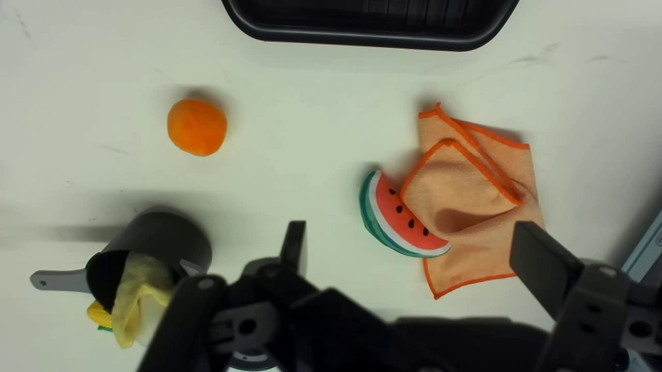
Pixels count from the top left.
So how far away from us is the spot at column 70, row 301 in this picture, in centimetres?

53.4 cm

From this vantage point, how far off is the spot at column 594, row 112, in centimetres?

39.2 cm

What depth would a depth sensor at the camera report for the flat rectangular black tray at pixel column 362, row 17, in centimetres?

34.2 cm

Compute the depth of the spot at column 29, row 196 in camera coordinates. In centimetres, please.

44.4 cm

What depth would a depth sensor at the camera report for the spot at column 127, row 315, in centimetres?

39.7 cm

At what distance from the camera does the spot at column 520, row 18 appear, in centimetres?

34.6 cm

